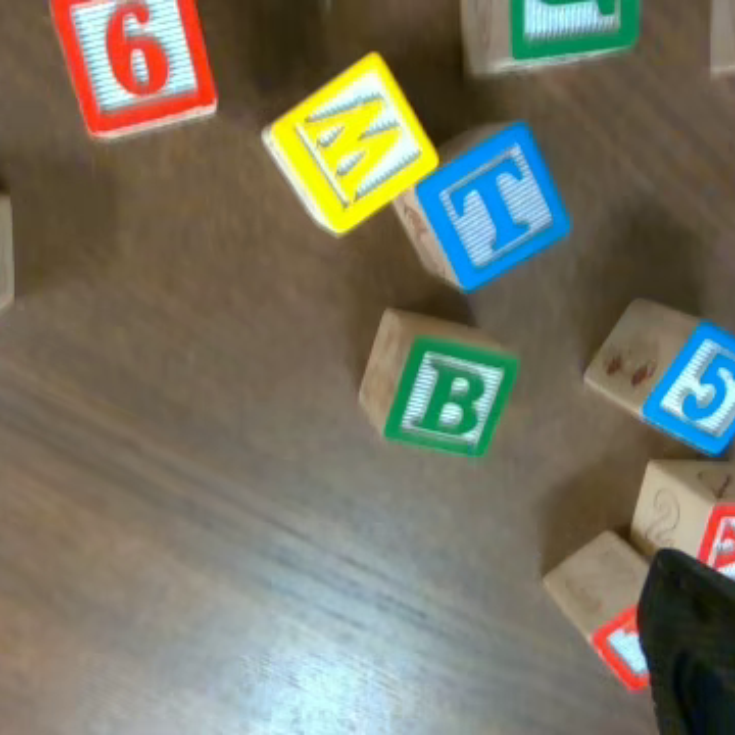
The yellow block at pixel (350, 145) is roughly 3.2 cm across.
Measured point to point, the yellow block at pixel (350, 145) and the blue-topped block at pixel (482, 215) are 3.7 cm apart.
